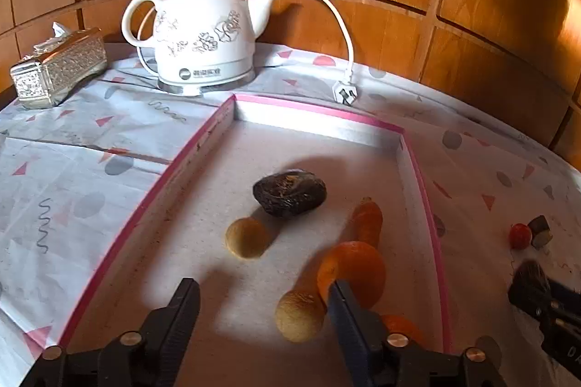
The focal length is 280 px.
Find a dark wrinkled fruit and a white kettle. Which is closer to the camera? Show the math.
Dark wrinkled fruit: pixel (291, 193), depth ~ 18.1 cm
White kettle: pixel (208, 28), depth ~ 29.5 cm
Compare the depths: 18.1 < 29.5
Closer to the camera: dark wrinkled fruit
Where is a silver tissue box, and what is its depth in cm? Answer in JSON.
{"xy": [45, 77], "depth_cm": 31.7}
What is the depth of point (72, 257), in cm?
16.8
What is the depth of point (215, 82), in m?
0.35
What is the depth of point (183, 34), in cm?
29.9
